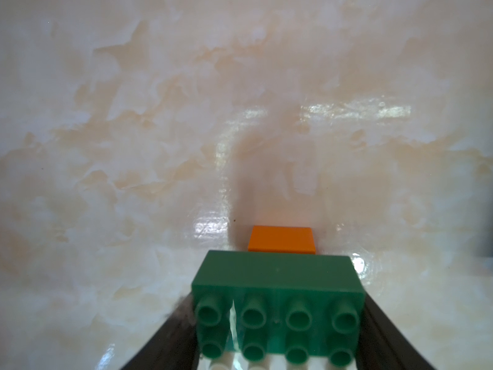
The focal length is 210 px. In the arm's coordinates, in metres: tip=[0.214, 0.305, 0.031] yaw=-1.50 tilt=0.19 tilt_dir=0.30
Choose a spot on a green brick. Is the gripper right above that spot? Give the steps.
Green brick: pixel (278, 288)
Spot straight below the gripper: (274, 298)
Gap right in the picture ≈ 0.002 m
Gap up in the picture ≈ 0.026 m
Picture right, in the arm's axes = (cos(yaw), sin(yaw)) = (cos(-1.50), sin(-1.50)) = (0.071, -0.997)
Picture up, in the arm's axes = (-sin(yaw), cos(yaw)) = (0.997, 0.071)
Move = gap right × picture right + gap up × picture up = 0.002 × (0.071, -0.997) + 0.026 × (0.997, 0.071) = (0.026, 0.000) m
Goal = tip + move = (0.214, 0.305) + (0.026, 0.000) = (0.240, 0.305) m
Length of the move = √(0.026² + 0.000²) = 0.026 m
Lined up (within 0.02 m)? 0.026 ≥ 0.02, so no
